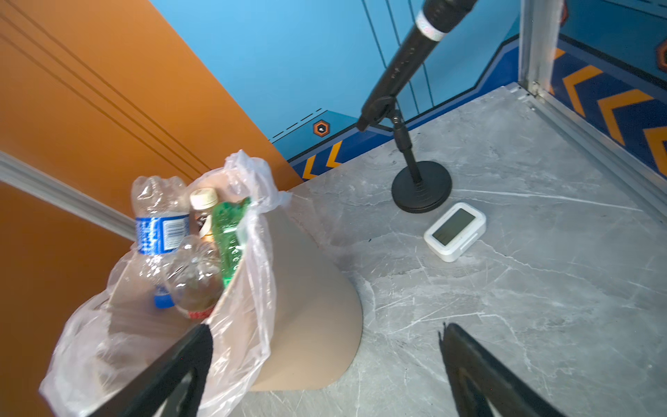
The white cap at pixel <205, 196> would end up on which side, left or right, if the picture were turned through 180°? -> Right.
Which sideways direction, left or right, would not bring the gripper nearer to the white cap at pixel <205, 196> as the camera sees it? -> Right.
